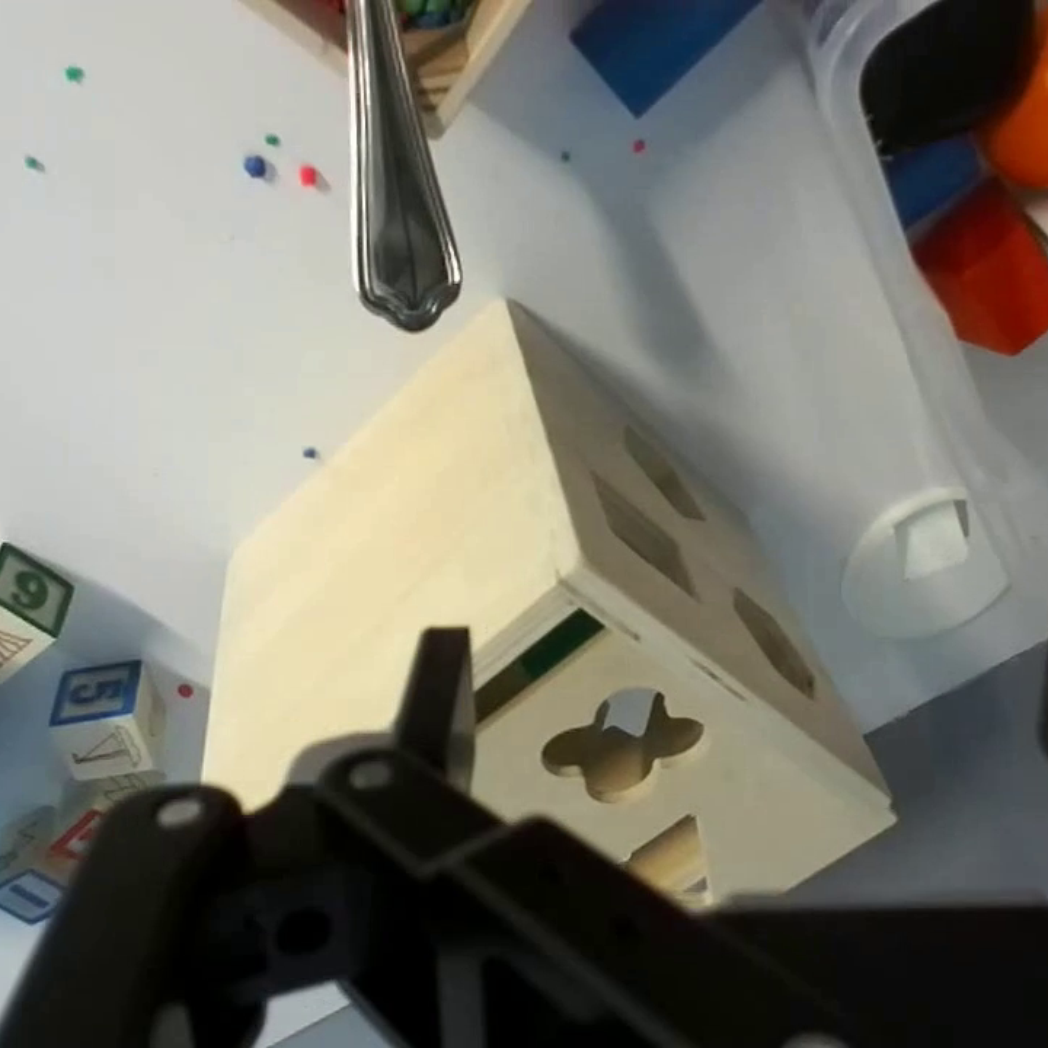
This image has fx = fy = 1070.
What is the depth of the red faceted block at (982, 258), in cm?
33.6
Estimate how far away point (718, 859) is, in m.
0.321
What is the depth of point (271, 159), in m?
0.305
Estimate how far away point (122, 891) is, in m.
0.096
